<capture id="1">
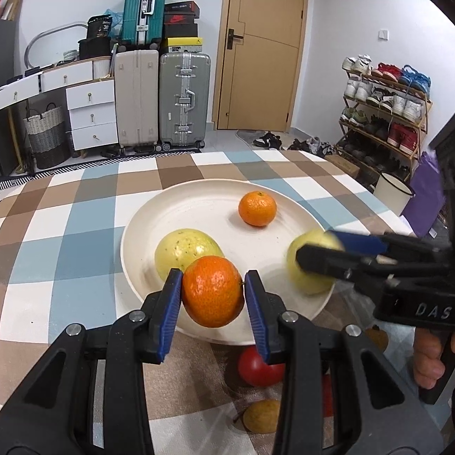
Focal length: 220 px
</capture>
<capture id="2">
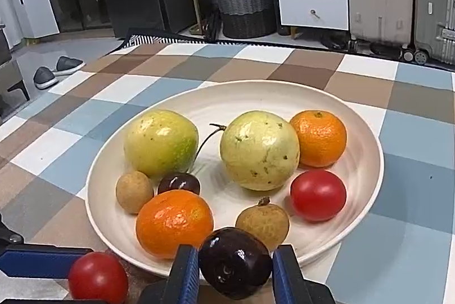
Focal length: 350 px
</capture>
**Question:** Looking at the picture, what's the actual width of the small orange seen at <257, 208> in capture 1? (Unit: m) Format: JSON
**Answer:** {"result_m": 0.050}

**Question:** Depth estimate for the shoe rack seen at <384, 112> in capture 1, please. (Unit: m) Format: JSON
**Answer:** {"result_m": 1.149}

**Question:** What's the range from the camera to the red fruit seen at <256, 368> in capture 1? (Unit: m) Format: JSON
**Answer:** {"result_m": 0.128}

